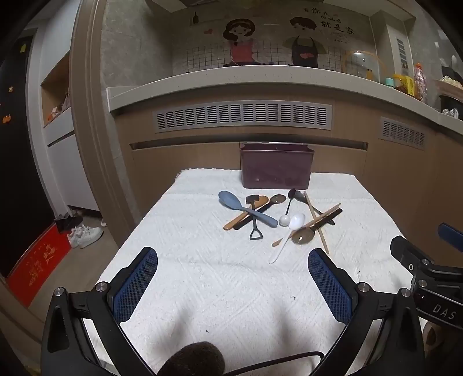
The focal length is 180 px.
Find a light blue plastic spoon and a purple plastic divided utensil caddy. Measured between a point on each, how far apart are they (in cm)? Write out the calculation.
Light blue plastic spoon: pixel (227, 197), depth ≈ 40.8 cm
Purple plastic divided utensil caddy: pixel (269, 165), depth ≈ 43.3 cm
Difference in the image plane ≈ 13.0 cm
Depth difference = 43.3 − 40.8 = 2.5 cm
Total distance = √(difference in the image plane² + depth difference²) = √(13.0² + 2.5²) = 13.2 cm
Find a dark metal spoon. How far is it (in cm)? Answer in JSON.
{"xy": [277, 199], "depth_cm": 41.8}
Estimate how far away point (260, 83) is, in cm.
43.4
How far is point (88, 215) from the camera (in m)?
1.270
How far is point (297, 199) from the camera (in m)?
0.412
